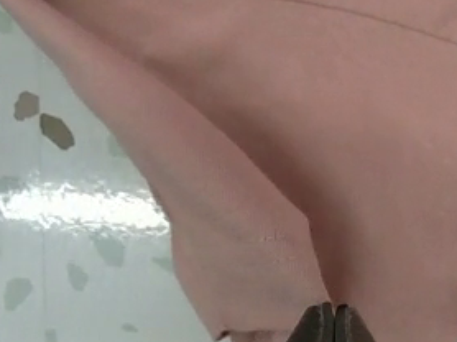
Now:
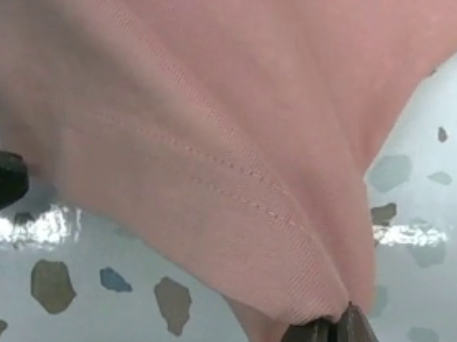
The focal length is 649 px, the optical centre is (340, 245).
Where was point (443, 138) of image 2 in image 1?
out of view
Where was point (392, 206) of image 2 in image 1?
out of view
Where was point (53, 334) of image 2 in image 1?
out of view
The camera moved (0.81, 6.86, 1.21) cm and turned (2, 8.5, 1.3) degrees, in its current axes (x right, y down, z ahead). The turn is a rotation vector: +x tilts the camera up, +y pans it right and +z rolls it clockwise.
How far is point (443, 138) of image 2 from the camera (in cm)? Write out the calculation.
In image 1: out of view, so can't triangulate
Depth ~ 22.5 cm
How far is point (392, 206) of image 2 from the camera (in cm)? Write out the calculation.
In image 1: out of view, so can't triangulate
Depth ~ 22.8 cm
